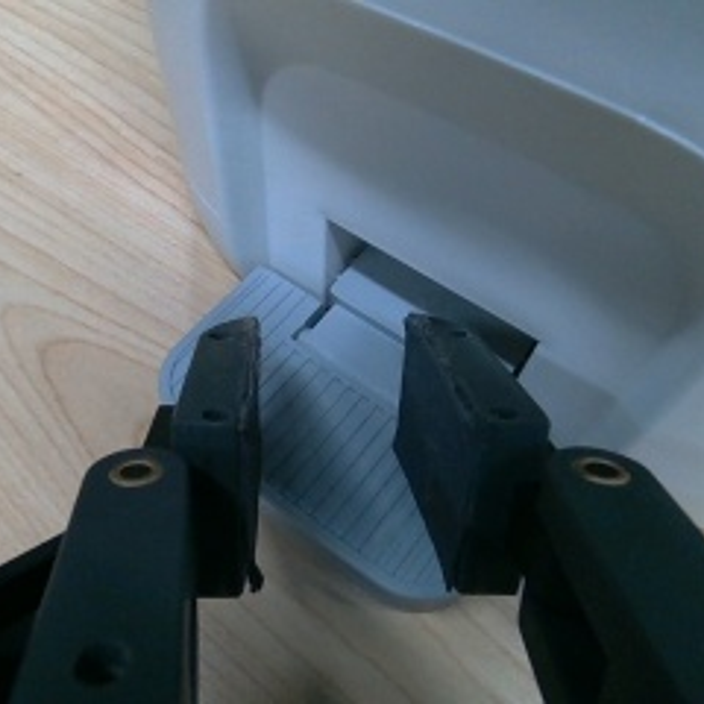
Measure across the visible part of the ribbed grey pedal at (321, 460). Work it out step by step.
Real size ≈ 2.3 cm
Edge pixels: (279, 506), (380, 400)
Apparent size = √((380 − 279)² + (506 − 400)²) = 146 px
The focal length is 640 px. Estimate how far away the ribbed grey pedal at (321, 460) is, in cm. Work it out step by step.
Distance = focal length × real size / apparent size = 640 × 2.3 / 146 = 10.1 cm
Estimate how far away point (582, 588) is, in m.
0.059
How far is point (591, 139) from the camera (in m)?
0.065
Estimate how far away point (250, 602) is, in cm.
10.8
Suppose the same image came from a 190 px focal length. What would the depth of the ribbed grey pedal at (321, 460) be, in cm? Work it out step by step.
Distance = focal length × real size / apparent size = 190 × 2.3 / 146 = 3.0 cm
